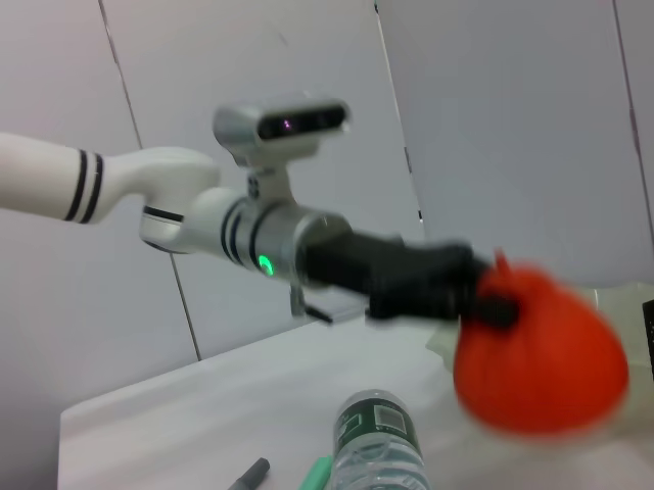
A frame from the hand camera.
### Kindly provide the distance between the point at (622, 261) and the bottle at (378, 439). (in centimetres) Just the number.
44.7

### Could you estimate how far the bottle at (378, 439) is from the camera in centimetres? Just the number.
37.9

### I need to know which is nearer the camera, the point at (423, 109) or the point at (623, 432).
point at (623, 432)

